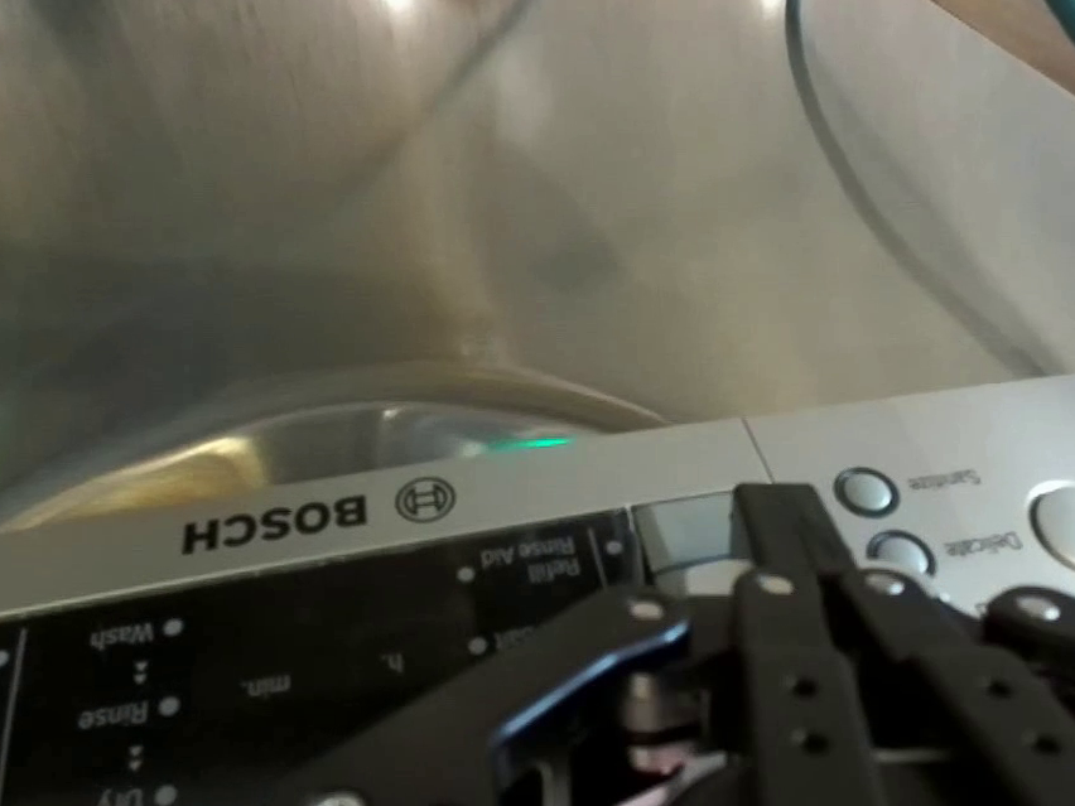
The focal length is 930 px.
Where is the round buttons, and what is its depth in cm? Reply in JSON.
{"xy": [867, 491], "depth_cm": 19.0}
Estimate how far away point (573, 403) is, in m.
0.232
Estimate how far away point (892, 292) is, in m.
0.273
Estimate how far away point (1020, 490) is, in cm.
19.4
